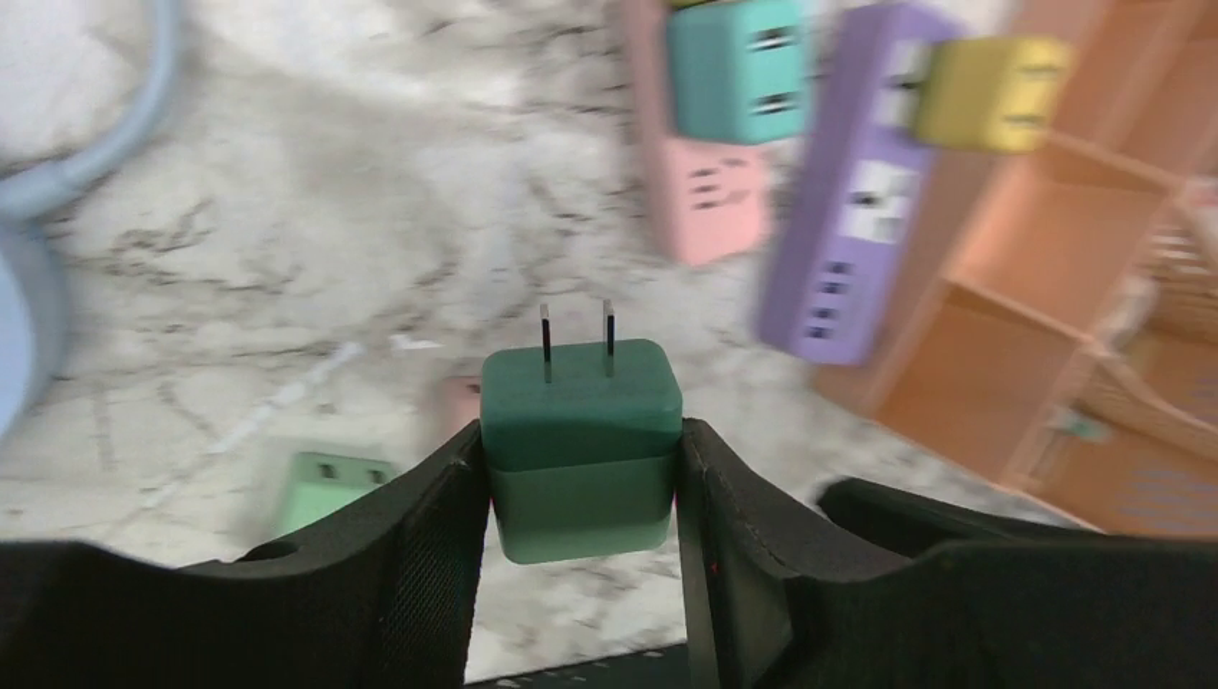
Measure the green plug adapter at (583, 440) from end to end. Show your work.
Physical span ≈ 4.8 cm
Endpoints: (573, 344), (597, 556)
Span in the image = sqrt((597 - 573)^2 + (556 - 344)^2) = 213 px
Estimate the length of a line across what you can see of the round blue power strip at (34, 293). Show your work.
Physical span ≈ 4.9 cm
Endpoints: (34, 226), (34, 401)
Span in the image = 401 - 226 = 175 px
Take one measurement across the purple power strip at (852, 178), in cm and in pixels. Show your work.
Physical span ≈ 5.7 cm
Endpoints: (802, 164), (917, 198)
Span in the image = sqrt((917 - 802)^2 + (198 - 164)^2) = 120 px
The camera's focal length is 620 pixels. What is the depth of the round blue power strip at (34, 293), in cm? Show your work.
Distance = focal length * physical span / span in the image = 620 * 4.9 / 175 = 17.4 cm
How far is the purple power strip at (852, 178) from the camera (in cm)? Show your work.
Distance = focal length * physical span / span in the image = 620 * 5.7 / 120 = 29.4 cm
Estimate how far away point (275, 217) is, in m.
0.201
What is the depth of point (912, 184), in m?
0.287
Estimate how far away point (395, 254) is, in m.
0.223
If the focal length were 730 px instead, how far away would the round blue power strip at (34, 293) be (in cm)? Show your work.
Distance = focal length * physical span / span in the image = 730 * 4.9 / 175 = 20.4 cm
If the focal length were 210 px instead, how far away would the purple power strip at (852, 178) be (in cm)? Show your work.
Distance = focal length * physical span / span in the image = 210 * 5.7 / 120 = 10.0 cm
